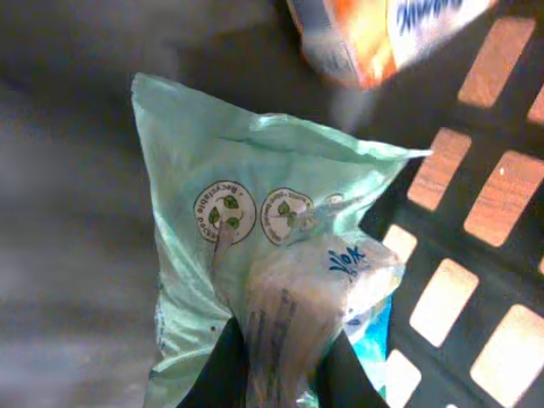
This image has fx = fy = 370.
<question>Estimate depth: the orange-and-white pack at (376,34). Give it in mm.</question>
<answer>About 87 millimeters.</answer>
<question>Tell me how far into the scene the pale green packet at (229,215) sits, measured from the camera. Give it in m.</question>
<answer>Around 0.098 meters.</answer>
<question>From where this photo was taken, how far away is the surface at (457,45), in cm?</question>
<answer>It's about 11.7 centimeters away.</answer>
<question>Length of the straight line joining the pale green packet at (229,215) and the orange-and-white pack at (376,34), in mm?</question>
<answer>I'd say 58 millimeters.</answer>
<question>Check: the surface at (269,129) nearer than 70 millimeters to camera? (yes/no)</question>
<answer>no</answer>
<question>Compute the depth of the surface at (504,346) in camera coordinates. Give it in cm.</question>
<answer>9.8 centimeters.</answer>
